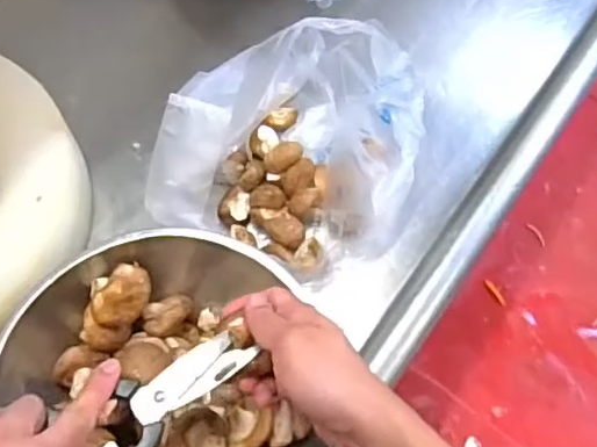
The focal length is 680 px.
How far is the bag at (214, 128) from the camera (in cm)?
68.8
